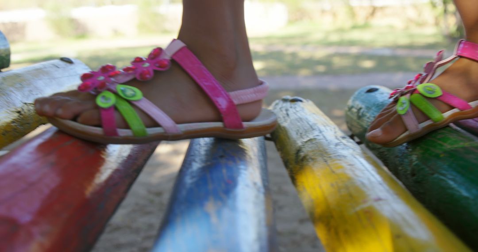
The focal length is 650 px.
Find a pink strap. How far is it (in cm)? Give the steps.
Pixel: (209, 85)
Edges: (172, 41), (242, 128)
Apparent size = √((242 − 172)² + (128 − 41)²) = 112 px
Physical size ≈ 9.2 cm
Depth = focal length × physical size / apparent size = 650 × 9.2 / 112 = 53.4 cm
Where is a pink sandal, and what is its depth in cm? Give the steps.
Pixel: (168, 127)
Edges: (49, 118), (275, 116)
Apparent size = √((275 − 49)² + (118 − 116)²) = 226 px
Physical size ≈ 18.3 cm
Depth = focal length × physical size / apparent size = 650 × 18.3 / 226 = 52.6 cm
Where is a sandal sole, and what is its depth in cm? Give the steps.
Pixel: (160, 135)
Edges: (52, 124), (275, 125)
Apparent size = √((275 − 52)² + (125 − 124)²) = 223 px
Physical size ≈ 18.0 cm
Depth = focal length × physical size / apparent size = 650 × 18.0 / 223 = 52.5 cm
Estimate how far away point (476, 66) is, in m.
0.567
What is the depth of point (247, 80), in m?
0.568
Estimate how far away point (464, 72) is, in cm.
56.8
